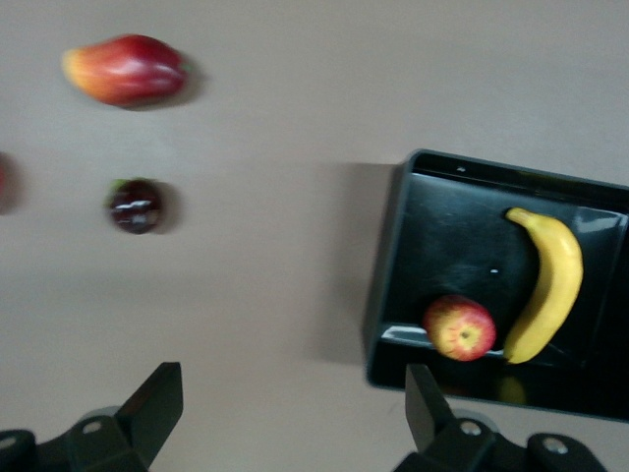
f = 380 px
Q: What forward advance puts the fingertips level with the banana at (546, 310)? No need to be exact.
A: I'd say 28 centimetres.
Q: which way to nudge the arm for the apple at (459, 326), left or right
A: Pretty sure it's right.
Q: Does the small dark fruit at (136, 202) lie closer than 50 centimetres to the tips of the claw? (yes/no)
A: Yes
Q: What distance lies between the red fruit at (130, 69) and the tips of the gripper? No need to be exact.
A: Looks like 36 centimetres.
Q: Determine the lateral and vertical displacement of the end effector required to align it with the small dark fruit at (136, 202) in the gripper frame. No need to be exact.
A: The in-plane displacement from the gripper axis to the small dark fruit at (136, 202) amounts to 18 centimetres left and 8 centimetres up.
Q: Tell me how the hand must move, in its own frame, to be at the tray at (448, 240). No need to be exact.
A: Go 17 centimetres right, 4 centimetres up and 31 centimetres forward.
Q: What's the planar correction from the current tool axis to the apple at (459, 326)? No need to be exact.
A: Aligning the claw with the apple at (459, 326) in gripper coordinates takes 17 centimetres right and 5 centimetres down.
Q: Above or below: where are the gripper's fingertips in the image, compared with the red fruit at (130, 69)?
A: In the image, the gripper's fingertips are below the red fruit at (130, 69).
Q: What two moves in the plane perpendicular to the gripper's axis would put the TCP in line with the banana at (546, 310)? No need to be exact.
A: In the gripper frame, pointing the fingers straight at the banana at (546, 310) calls for a shift of 28 centimetres right and 4 centimetres down.
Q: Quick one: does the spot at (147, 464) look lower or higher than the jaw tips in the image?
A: In the image, the spot at (147, 464) appears lower than the jaw tips.
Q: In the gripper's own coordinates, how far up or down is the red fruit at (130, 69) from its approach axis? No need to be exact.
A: The up/down move of the end effector in its own frame that lines it up with the red fruit at (130, 69) is 21 centimetres up.
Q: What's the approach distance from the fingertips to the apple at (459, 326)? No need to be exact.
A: I'd say 25 centimetres.
